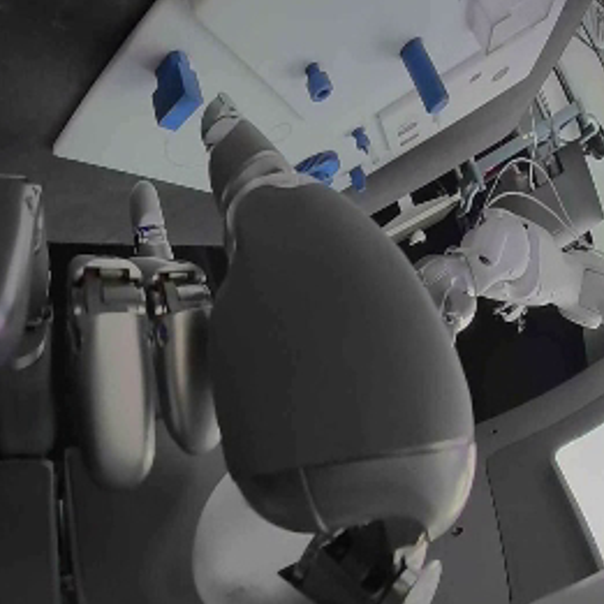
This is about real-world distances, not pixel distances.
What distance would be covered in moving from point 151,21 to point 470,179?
5.646 ft

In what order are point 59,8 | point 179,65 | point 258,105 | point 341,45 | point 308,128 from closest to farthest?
point 59,8
point 179,65
point 341,45
point 258,105
point 308,128

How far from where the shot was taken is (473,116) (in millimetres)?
422

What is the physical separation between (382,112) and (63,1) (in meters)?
0.261

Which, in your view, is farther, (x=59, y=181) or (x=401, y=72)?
(x=401, y=72)

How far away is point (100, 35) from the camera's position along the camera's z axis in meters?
0.091

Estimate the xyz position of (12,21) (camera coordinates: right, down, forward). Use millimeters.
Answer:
(-105, -82, 60)

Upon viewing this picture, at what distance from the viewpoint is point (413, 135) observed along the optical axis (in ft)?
1.110

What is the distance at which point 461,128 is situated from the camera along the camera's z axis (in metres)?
0.453

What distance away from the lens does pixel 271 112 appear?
0.638 feet

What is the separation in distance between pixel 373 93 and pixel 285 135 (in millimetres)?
73

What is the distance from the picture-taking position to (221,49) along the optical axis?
12.3 cm

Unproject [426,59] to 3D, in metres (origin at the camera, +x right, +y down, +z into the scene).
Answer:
(0.082, -0.111, 0.160)

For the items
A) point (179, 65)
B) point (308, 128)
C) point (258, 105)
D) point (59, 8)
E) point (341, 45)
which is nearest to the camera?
point (59, 8)

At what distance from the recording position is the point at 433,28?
0.523 feet

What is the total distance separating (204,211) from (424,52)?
24.9 centimetres

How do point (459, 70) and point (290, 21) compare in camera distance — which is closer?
point (290, 21)

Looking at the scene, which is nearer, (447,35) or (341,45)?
(341,45)

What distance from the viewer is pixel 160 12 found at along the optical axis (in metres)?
0.092

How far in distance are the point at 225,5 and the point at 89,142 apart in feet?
0.346

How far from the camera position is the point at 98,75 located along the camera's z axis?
10.8 cm

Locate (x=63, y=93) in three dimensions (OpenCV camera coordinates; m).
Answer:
(-0.113, -0.078, 0.104)

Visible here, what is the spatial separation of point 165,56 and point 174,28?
0.014 m
